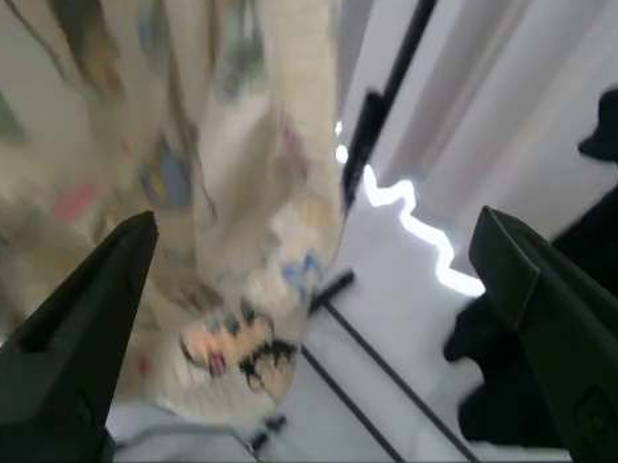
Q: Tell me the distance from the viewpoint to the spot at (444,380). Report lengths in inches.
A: It's about 43.7in away.
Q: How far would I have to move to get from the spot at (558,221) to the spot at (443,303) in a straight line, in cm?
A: ~37.6cm
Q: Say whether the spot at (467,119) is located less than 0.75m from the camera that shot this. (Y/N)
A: N
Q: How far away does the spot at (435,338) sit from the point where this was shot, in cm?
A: Looks like 116.3cm.
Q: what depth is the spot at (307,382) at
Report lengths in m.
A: That's 1.064m.
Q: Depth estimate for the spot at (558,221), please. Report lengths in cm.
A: Depth: 96.0cm.
